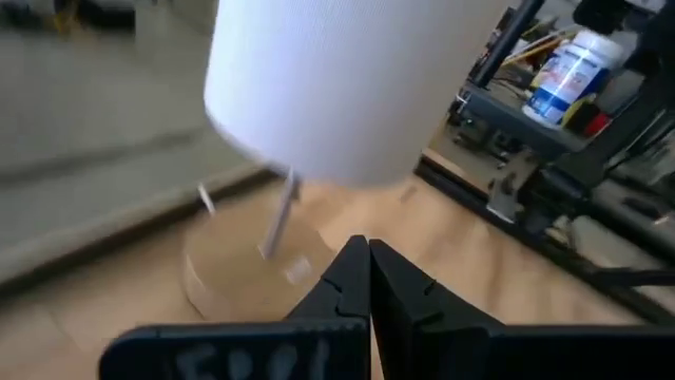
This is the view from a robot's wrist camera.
[request] What's the camera's distance to the point at [197, 51]? Roughly is fine. Tell me briefly.
[reply] Estimated at 3013 millimetres.
[request] What's the camera's distance to the point at [346, 29]? Roughly is fine. Tell me briefly.
[reply] Estimated at 152 millimetres.
[request] What's the camera's distance to the point at [426, 203]? Roughly is fine. Tell me briefly.
[reply] Estimated at 601 millimetres.
[request] What's the camera's distance to the point at [629, 224]? Roughly is fine. Tell me briefly.
[reply] Estimated at 811 millimetres.
[request] What's the camera's distance to the point at [285, 228]? Roughly is fine. Tell me briefly.
[reply] Estimated at 356 millimetres.
